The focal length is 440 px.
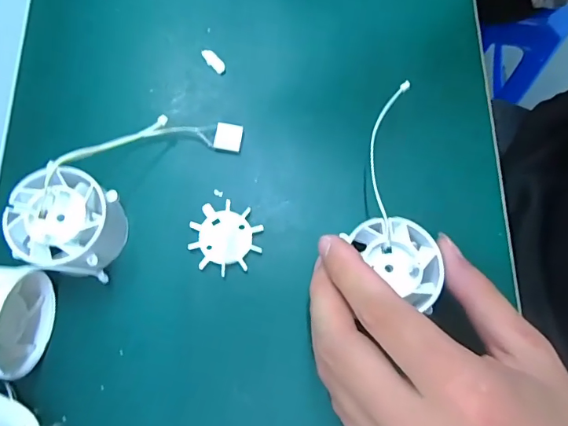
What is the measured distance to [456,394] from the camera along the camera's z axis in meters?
0.161

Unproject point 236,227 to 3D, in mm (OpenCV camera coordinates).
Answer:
(-27, 8, 247)

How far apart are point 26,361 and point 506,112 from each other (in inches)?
20.43

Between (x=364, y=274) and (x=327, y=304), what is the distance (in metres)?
0.023

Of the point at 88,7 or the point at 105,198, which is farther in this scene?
the point at 88,7

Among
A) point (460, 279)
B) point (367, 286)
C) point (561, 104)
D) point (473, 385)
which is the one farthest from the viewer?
point (561, 104)

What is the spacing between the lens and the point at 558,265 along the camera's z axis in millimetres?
329

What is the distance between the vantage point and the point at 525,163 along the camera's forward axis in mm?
389

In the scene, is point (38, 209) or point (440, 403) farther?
point (38, 209)

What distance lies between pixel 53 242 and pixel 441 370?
183 mm

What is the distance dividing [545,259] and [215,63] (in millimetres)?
287

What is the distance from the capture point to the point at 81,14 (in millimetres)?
288

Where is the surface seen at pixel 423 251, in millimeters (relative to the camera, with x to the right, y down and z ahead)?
(69, 19, 220)

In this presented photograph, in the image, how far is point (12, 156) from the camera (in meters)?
0.263

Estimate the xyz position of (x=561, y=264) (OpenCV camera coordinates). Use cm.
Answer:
(20.4, 3.8, 32.7)

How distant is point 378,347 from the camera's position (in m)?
0.186

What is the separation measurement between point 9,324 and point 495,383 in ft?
0.710

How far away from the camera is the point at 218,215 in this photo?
0.248m

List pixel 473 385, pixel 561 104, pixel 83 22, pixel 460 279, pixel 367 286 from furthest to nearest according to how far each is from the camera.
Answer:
pixel 561 104
pixel 83 22
pixel 460 279
pixel 367 286
pixel 473 385

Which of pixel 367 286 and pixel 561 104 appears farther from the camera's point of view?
pixel 561 104

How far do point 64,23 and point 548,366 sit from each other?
0.332m

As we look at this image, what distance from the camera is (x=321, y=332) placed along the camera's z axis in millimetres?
192

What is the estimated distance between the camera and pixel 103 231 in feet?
0.731
